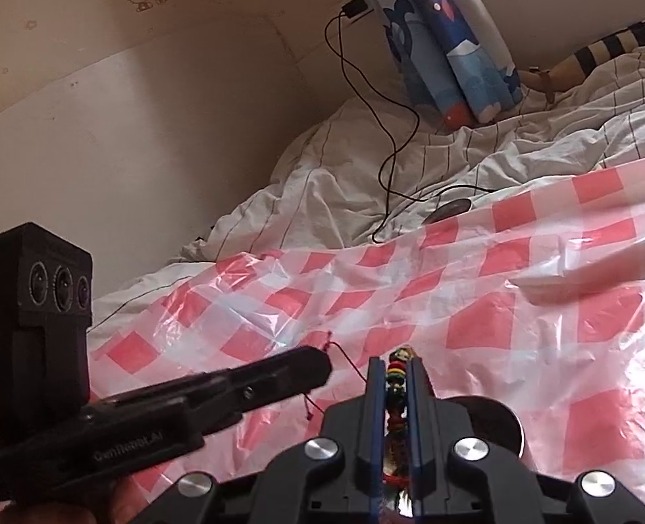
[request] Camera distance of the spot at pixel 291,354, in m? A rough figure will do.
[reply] Around 0.17 metres.
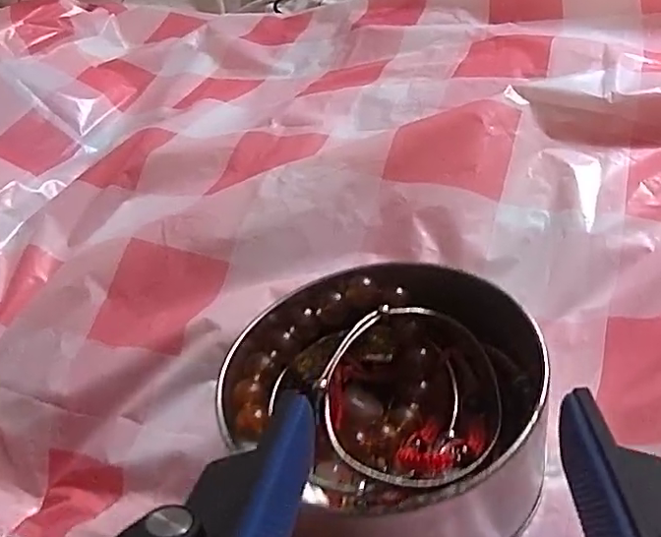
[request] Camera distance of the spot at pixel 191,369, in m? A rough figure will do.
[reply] Around 0.25 metres.
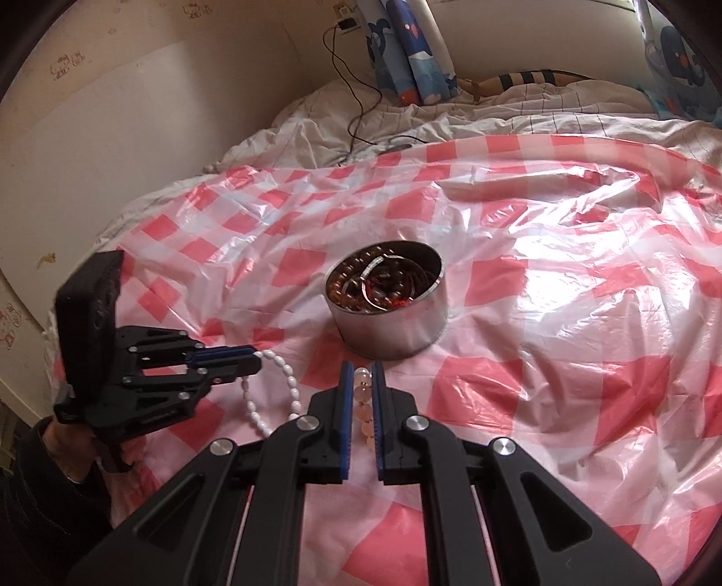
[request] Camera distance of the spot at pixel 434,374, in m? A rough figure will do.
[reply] Around 0.17 metres.
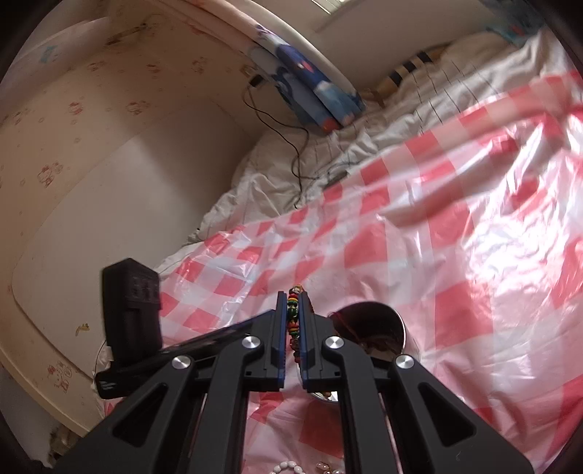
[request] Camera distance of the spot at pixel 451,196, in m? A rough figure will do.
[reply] Around 0.22 metres.
